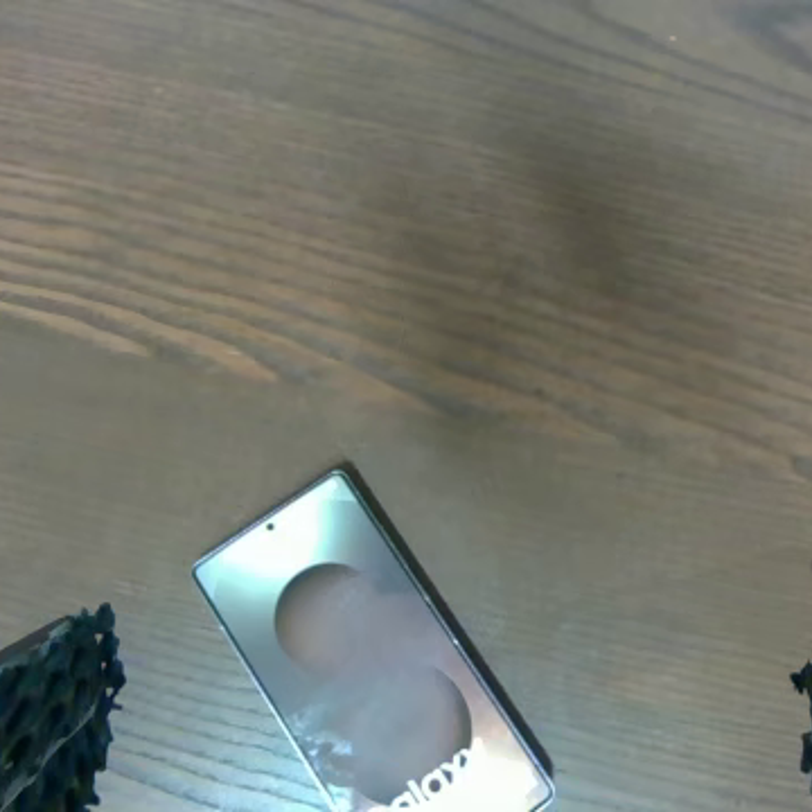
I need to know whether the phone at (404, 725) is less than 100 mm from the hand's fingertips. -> No
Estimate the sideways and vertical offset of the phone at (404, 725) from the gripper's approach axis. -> Left: 29 mm and down: 178 mm
